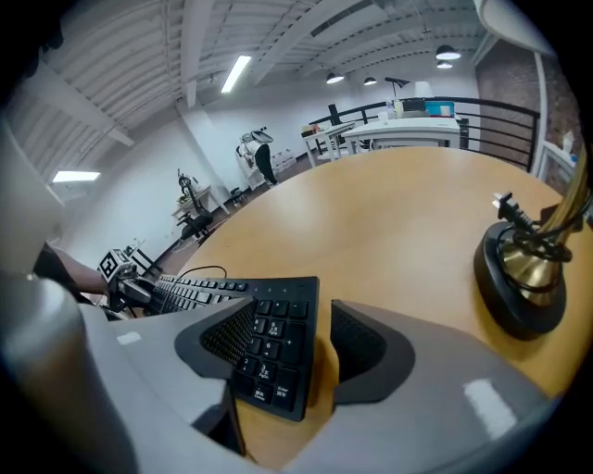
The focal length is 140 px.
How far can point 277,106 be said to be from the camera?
3425 millimetres

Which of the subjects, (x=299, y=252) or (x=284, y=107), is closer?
(x=299, y=252)

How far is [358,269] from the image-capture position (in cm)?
15.3

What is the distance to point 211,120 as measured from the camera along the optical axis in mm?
2729

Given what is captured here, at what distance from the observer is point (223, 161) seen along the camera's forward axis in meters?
3.215

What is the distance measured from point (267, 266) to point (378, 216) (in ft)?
0.642

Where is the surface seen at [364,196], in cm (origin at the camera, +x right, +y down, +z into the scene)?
(13.8, -7.3, 25.5)

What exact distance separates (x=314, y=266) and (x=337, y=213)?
11.8cm

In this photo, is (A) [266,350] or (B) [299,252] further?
(B) [299,252]

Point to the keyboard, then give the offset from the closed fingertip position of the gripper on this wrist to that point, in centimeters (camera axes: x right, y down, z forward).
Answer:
(269, 342), offset (-1.6, 4.6, 0.1)

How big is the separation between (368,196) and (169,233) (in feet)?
14.939

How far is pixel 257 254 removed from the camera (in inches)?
10.11

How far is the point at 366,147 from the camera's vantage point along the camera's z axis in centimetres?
235.0

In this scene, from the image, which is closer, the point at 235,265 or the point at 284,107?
the point at 235,265

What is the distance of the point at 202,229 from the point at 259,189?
1998 mm

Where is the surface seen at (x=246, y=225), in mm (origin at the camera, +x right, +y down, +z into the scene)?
(-130, -22, 371)

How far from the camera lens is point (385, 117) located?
3.319 ft

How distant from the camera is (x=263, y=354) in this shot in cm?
10.1
